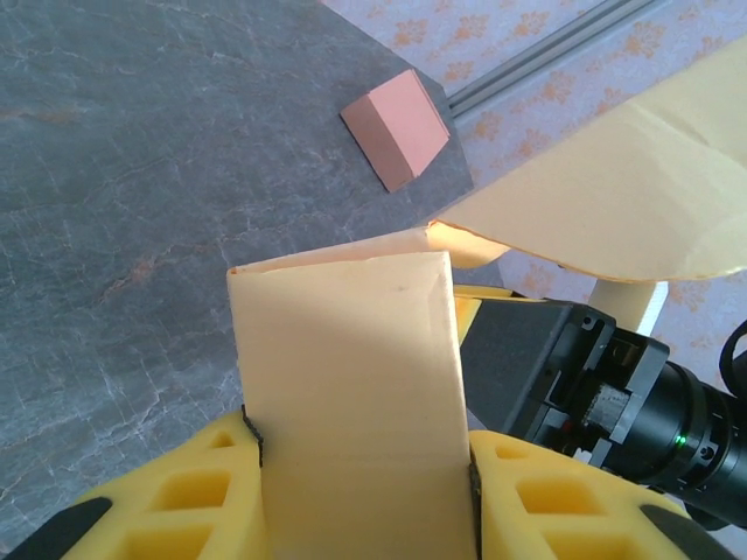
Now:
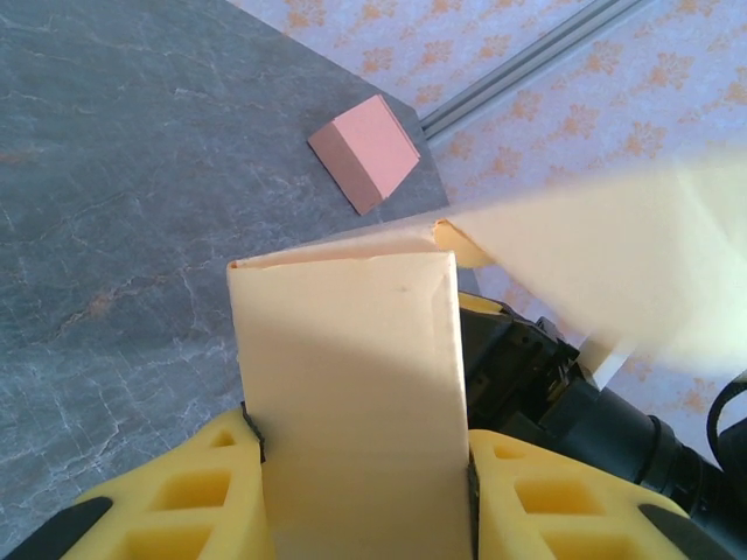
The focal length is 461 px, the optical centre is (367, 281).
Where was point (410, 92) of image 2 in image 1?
[440, 68]
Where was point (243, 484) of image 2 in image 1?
on the gripper
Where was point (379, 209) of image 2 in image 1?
[408, 188]
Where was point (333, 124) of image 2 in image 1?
[368, 97]
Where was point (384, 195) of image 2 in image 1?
[416, 173]
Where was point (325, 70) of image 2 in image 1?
[357, 41]
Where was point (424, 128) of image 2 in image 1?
[451, 107]
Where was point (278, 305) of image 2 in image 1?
moved
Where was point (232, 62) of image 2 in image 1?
[268, 27]
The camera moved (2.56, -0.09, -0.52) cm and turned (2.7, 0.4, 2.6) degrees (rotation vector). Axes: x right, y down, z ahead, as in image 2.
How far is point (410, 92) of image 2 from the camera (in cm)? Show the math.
Same point in image 1: (440, 68)
Lens distortion: small
Without the rotation = (440, 68) rotated by (-2.7, -0.4, -2.6) degrees = (426, 91)
Parallax in x = 426 − 410 = 16 px
Pixels from centre = 426 − 367 = 59 px
Depth = (focal length × move right − pixels from centre × move ahead) ÷ parallax = (461 × 2.56 − 59 × (-0.52)) ÷ 16 = (1180.16 − (-30.68)) ÷ 16 = 1210.84 ÷ 16 = 75.7 cm
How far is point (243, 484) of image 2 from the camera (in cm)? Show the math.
Same point in image 1: it moves with the camera, so can't triangulate
Depth ≈ 6.7 cm
